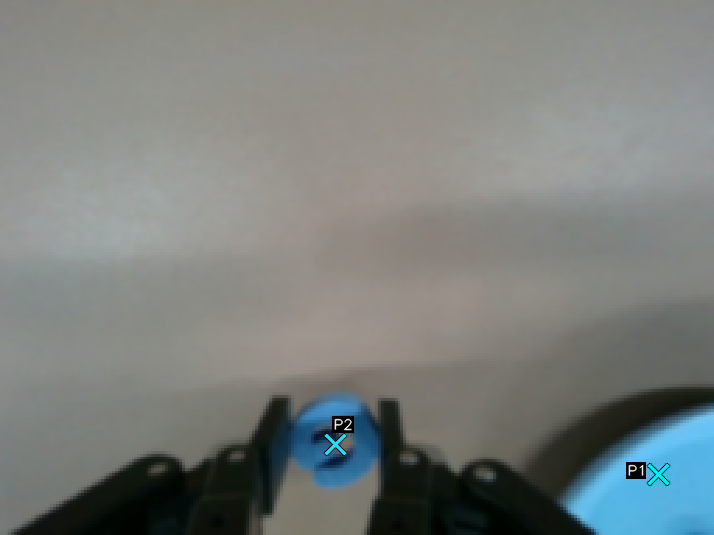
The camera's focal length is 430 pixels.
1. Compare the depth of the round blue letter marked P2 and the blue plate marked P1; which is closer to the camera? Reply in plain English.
The round blue letter, it seems.
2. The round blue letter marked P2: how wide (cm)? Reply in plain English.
About 3 cm.
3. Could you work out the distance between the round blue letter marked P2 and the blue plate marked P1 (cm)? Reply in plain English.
It comes to 15 cm.
